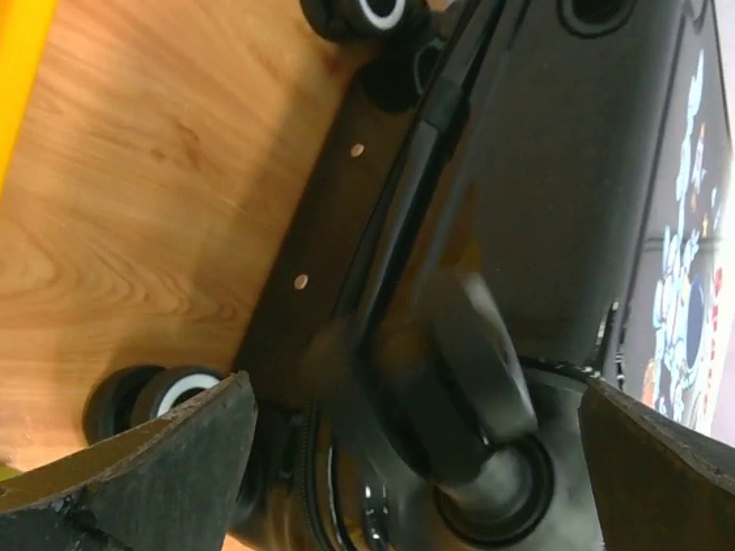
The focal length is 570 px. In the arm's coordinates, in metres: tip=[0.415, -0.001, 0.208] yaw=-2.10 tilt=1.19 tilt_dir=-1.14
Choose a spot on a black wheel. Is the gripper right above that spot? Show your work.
Black wheel: pixel (178, 382)
Going straight down, the gripper lands at: (71, 346)
Offset right in the image ~ 0.024 m
Offset up in the image ~ -0.016 m
Image right, in the arm's axes = (cos(yaw), sin(yaw)) = (cos(-2.10), sin(-2.10)) = (-0.505, -0.863)
Image up, in the arm's axes = (-sin(yaw), cos(yaw)) = (0.863, -0.505)
Move = offset right * image right + offset up * image up = 0.024 * (-0.505, -0.863) + (-0.016) * (0.863, -0.505) = (-0.026, -0.013) m
Goal = tip + move = (0.415, -0.001) + (-0.026, -0.013) = (0.389, -0.014) m
Distance to move = sqrt((-0.026)**2 + (-0.013)**2) = 0.029 m
Lined up (within 0.02 m)? 0.029 >= 0.02, so no
